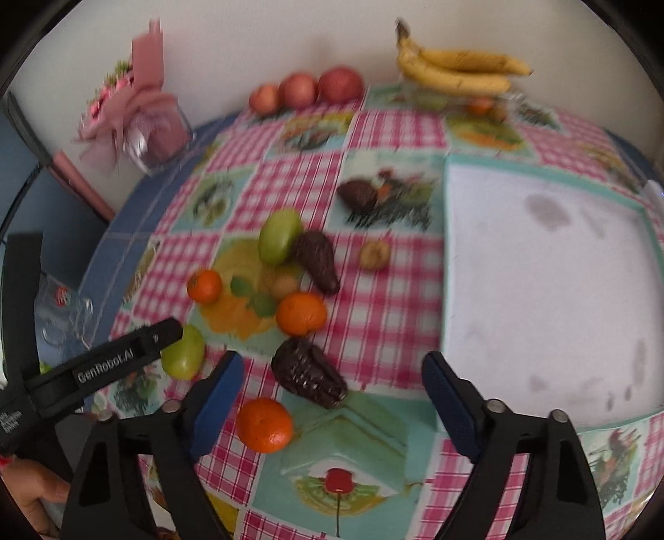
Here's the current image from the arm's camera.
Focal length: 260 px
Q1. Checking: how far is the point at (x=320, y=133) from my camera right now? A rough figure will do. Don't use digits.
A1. Thirty-one centimetres.

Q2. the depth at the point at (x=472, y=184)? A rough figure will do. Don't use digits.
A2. Twenty-one centimetres.

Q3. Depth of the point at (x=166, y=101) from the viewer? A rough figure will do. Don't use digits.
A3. Twenty-seven centimetres.

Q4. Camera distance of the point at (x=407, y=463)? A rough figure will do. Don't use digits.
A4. Thirteen centimetres.

